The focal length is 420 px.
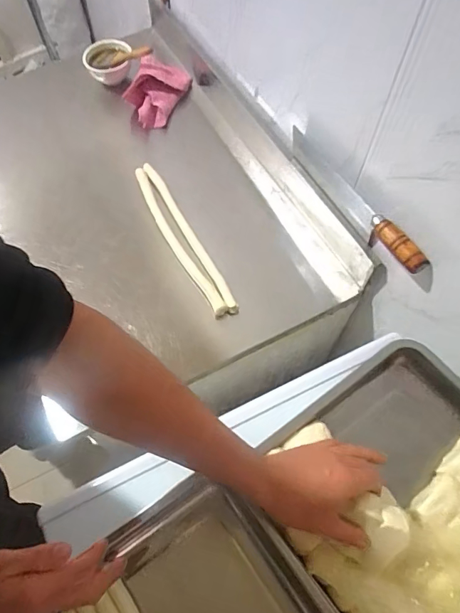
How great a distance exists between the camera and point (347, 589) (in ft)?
1.46

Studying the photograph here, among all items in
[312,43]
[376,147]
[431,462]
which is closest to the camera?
[431,462]

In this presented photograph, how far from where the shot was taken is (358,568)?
0.45 m

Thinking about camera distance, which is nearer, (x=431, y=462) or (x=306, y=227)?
(x=431, y=462)

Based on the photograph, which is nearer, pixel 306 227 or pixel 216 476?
pixel 216 476

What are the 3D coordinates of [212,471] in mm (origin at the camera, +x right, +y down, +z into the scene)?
(-19, 173, 421)

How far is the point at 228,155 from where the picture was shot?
98.9cm

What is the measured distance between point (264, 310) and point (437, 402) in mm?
354

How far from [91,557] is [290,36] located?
3.556 feet

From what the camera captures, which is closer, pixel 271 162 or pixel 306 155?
pixel 306 155

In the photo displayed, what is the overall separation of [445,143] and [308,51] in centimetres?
62.5

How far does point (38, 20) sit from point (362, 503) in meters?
2.04

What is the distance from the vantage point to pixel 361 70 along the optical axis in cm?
107.4

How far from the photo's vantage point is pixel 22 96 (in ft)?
5.89

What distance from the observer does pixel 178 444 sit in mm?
409

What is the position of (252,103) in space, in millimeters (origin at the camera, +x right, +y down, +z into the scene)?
(42, -408, 919)

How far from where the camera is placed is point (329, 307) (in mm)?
805

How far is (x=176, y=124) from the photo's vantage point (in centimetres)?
101.1

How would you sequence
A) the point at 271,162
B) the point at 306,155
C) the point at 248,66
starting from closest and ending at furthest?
the point at 306,155, the point at 271,162, the point at 248,66

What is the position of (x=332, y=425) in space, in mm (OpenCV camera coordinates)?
(142, 170, 587)

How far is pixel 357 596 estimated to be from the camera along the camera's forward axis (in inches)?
17.30

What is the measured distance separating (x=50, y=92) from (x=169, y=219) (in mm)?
1290

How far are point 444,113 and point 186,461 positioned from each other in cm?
51.3
